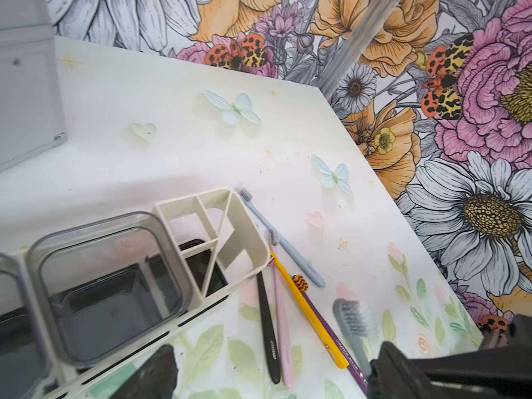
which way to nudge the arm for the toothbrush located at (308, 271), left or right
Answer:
Right
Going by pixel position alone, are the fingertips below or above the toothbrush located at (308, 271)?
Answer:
Below
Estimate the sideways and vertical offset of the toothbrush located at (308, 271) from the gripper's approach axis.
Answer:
Right 42 mm / down 148 mm
